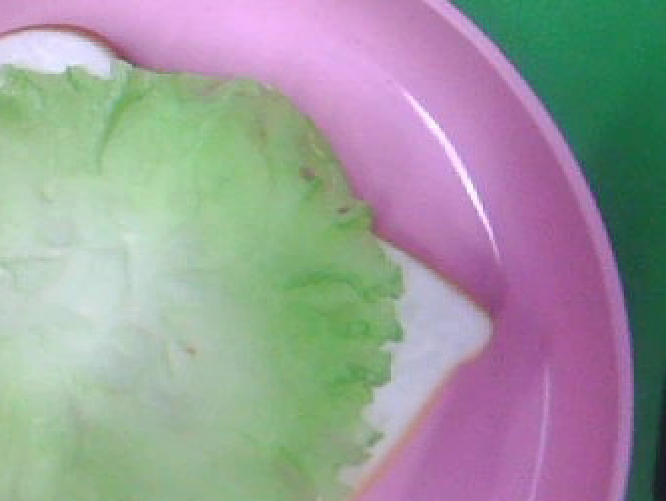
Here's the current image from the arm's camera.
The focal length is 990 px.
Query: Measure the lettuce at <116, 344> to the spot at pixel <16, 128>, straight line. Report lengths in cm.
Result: About 5.2 centimetres apart.
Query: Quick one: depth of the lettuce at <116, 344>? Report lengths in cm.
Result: It's about 21.2 centimetres away.
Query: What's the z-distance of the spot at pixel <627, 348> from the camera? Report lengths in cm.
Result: The camera is 21.7 centimetres from the spot at pixel <627, 348>.
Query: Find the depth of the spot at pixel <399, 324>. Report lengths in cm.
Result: I'd estimate 22.1 centimetres.
